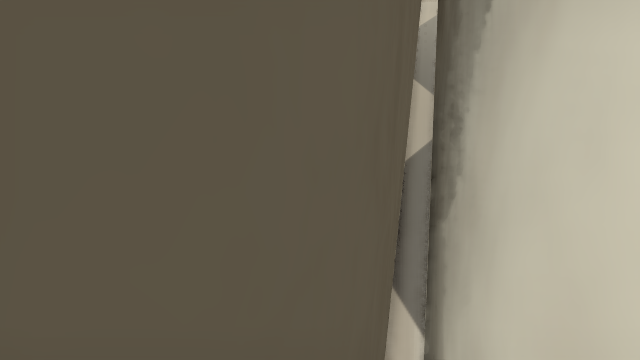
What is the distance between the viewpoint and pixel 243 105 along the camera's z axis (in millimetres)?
119

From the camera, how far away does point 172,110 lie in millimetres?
85

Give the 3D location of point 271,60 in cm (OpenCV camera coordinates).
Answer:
(-2.0, -4.9, 13.8)

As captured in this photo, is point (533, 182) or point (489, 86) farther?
point (489, 86)

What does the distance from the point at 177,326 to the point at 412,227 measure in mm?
1660

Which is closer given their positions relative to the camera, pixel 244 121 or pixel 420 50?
pixel 244 121

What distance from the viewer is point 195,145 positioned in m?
0.095

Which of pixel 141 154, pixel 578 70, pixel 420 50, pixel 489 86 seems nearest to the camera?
pixel 141 154

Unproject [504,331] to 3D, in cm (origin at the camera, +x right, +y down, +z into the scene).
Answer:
(16.9, 13.9, 30.5)

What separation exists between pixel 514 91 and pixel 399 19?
0.524 metres

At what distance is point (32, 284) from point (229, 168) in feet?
0.208

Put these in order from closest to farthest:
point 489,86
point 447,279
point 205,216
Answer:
1. point 205,216
2. point 489,86
3. point 447,279

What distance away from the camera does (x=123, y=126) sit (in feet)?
0.233

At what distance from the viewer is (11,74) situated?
51 mm

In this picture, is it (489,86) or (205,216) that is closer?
(205,216)

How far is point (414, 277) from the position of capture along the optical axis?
4.937ft

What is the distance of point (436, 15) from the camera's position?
2.920m

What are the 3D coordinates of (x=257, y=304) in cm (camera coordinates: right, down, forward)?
(-2.7, 5.3, 14.3)

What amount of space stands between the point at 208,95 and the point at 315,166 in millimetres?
117

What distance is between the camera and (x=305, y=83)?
18.0 cm

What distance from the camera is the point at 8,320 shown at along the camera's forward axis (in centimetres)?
5.3

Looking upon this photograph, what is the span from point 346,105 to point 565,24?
0.160 metres

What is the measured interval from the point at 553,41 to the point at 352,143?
174 mm
